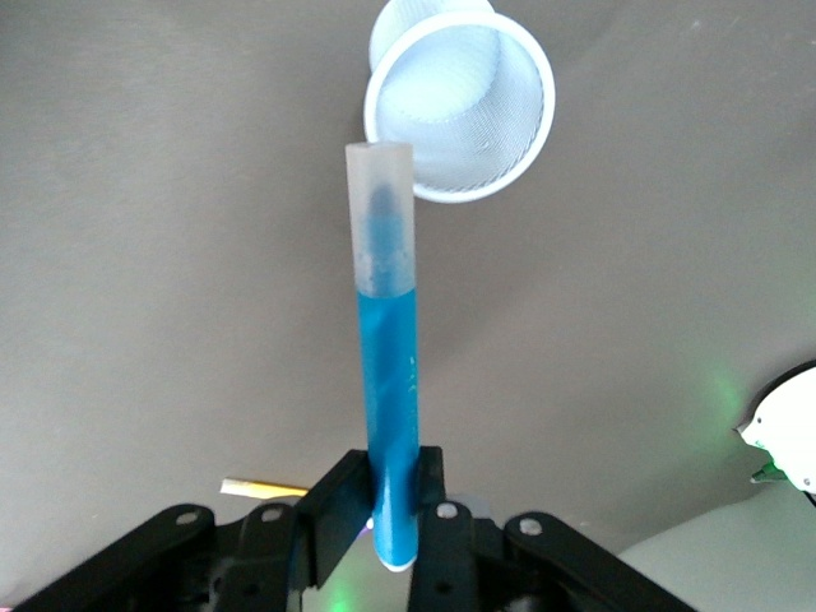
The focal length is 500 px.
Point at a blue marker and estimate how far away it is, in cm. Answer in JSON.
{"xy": [380, 168], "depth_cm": 11.3}
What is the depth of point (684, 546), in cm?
79.9
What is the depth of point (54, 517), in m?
0.628
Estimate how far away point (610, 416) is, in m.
0.584
